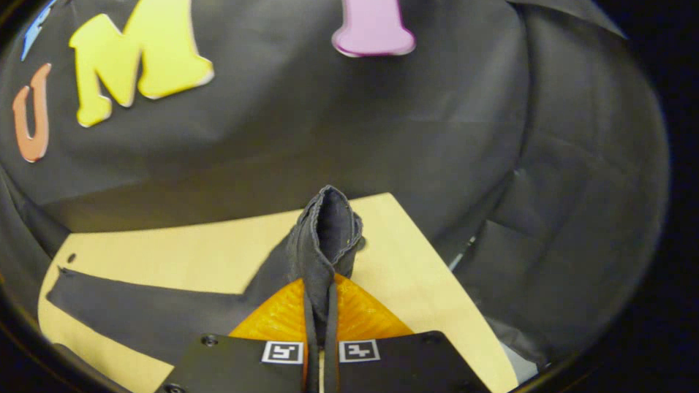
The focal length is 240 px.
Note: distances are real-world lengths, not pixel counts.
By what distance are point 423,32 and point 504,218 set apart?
626 millimetres

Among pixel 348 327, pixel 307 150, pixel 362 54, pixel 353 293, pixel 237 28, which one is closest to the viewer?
pixel 348 327

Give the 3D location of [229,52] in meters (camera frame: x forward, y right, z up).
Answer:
(0.297, -0.204, 0.287)

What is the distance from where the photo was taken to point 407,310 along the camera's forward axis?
299mm

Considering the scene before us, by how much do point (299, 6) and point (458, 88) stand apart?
398mm

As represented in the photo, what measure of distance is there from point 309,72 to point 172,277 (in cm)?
51.2

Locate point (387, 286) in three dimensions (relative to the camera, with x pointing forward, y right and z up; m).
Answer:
(0.340, 0.064, -0.160)

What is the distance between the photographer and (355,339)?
76 mm

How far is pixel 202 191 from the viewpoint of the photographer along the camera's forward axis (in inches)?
17.35

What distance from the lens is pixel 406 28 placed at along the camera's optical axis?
34.7cm

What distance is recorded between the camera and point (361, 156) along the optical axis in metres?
0.50

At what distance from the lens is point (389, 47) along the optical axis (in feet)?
1.21

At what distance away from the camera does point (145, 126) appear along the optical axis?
318mm

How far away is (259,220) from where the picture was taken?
49.1 centimetres

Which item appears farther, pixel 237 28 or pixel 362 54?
pixel 362 54

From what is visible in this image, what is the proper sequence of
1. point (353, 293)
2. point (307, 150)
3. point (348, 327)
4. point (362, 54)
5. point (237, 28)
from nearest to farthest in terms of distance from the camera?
1. point (348, 327)
2. point (353, 293)
3. point (237, 28)
4. point (362, 54)
5. point (307, 150)

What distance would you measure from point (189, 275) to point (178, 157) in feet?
0.90

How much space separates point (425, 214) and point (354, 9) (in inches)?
23.23

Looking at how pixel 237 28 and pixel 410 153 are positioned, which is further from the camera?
pixel 410 153

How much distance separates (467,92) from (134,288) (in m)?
0.86

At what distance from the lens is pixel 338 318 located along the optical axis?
9.2 cm

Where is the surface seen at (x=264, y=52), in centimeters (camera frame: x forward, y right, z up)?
(31.6, -14.1, 28.7)

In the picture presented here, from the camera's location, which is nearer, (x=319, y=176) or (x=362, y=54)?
(x=362, y=54)
